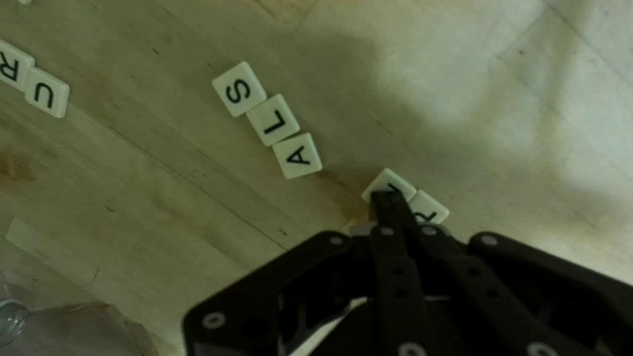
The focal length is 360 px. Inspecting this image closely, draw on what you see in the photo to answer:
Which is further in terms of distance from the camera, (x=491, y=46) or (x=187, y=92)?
(x=187, y=92)

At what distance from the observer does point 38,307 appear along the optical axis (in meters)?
0.251

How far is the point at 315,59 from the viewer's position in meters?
0.153

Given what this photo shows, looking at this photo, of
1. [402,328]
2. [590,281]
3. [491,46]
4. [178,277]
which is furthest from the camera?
[178,277]

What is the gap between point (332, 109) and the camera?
161 mm

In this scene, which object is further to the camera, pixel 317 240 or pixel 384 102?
pixel 384 102

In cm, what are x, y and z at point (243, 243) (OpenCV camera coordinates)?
(-4.2, 3.5, 20.1)

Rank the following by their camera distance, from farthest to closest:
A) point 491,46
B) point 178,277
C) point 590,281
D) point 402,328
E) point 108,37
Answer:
point 178,277 → point 108,37 → point 491,46 → point 590,281 → point 402,328

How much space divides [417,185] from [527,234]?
0.057m

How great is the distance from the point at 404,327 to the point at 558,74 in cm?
12.3

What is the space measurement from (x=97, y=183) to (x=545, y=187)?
225 mm

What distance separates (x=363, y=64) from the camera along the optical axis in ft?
0.495

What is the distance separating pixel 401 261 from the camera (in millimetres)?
101

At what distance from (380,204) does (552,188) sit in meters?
0.077

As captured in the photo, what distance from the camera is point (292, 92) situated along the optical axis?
0.527 ft

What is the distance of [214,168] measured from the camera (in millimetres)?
184

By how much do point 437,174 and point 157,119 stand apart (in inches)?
5.36

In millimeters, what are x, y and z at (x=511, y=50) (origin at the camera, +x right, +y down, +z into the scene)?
(74, -50, 140)

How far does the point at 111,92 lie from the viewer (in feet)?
0.574

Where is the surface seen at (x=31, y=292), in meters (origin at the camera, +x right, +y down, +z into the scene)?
(-0.196, 0.077, 0.248)

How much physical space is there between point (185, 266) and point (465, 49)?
0.609 ft

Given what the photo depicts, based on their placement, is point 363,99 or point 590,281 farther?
point 363,99

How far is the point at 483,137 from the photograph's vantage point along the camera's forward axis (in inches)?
6.12
